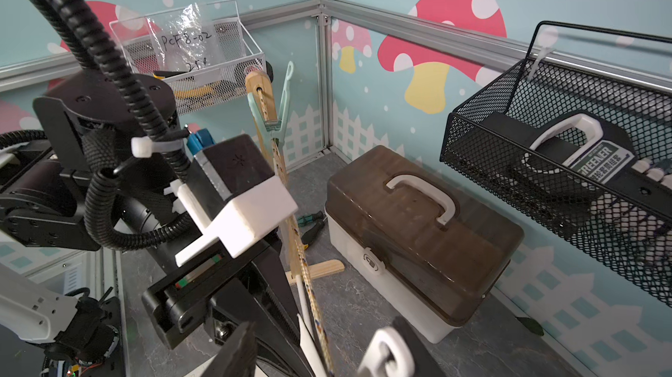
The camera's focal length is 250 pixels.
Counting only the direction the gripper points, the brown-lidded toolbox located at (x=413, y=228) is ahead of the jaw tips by twelve inches.
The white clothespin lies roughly one inch from the fingertips.
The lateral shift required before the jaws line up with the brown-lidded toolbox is six inches right.
